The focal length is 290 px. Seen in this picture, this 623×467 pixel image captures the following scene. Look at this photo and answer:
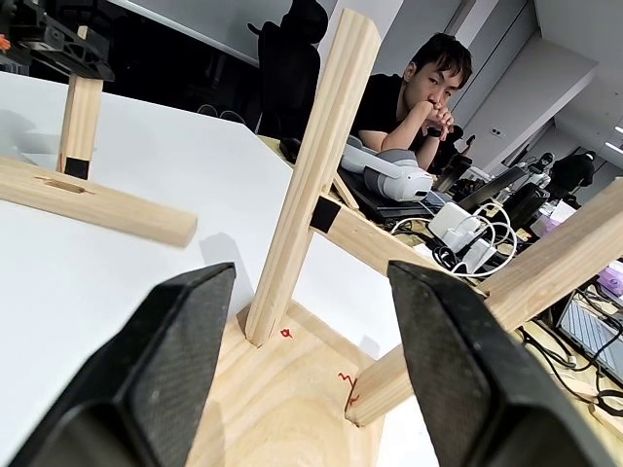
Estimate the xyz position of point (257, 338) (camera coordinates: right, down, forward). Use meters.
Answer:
(-0.039, 0.063, 0.212)

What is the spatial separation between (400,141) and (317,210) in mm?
974

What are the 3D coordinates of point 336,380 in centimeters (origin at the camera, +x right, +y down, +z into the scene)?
(1.9, 9.8, 22.3)

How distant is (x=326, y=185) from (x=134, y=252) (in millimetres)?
187

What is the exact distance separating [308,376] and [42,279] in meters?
0.20

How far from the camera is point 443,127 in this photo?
105.4 cm

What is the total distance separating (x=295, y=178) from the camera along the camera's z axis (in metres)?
0.18

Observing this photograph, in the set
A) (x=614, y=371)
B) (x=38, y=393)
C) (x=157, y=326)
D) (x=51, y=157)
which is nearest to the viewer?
(x=157, y=326)

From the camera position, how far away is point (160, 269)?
0.26 m

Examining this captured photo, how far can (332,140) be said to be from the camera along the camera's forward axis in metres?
0.17

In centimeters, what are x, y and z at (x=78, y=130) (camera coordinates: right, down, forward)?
(-21.3, -11.0, 26.9)

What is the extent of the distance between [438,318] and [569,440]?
29 mm

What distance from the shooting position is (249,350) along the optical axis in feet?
0.69

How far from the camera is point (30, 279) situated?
0.675 ft

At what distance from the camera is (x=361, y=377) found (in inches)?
8.88

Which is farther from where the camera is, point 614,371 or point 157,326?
point 614,371

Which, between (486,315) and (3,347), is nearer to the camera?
(486,315)

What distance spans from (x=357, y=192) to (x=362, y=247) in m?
0.48

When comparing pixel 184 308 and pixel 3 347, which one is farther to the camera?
pixel 3 347

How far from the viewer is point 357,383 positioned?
8.78 inches

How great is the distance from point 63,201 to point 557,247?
361 millimetres

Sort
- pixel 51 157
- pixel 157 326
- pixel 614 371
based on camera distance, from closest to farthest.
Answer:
1. pixel 157 326
2. pixel 51 157
3. pixel 614 371

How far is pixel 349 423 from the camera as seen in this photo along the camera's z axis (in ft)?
0.67
